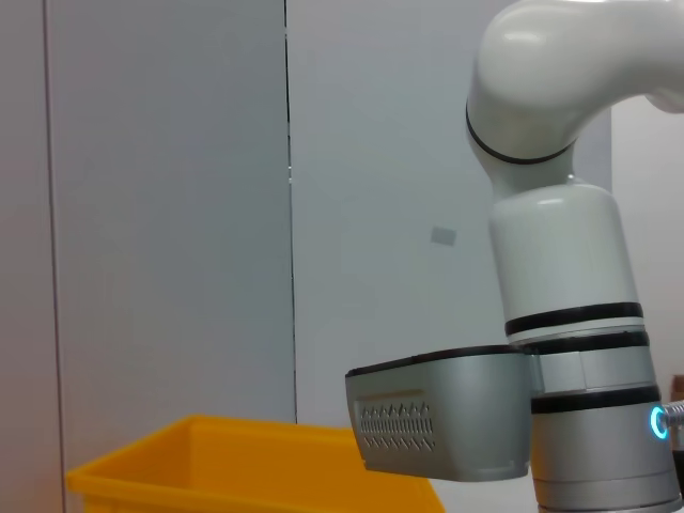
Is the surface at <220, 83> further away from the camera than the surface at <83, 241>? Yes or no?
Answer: Yes
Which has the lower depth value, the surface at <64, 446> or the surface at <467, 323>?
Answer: The surface at <64, 446>
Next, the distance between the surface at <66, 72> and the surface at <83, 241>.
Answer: Around 13.0 cm
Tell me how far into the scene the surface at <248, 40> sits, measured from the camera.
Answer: Around 77.5 cm
